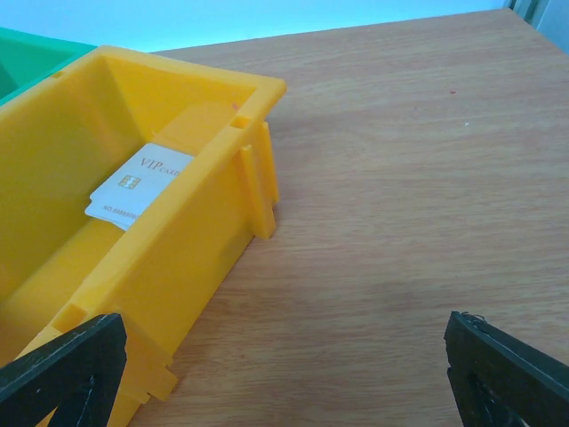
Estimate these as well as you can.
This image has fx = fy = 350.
Q1. Would you agree or disagree that, from the camera's view, the white credit card near (141, 184) is not on the gripper's right?
A1. agree

Q2. For the quickest grab of the white credit card near (141, 184), should the gripper parked at the right or left edge of the picture be used?
A2. left

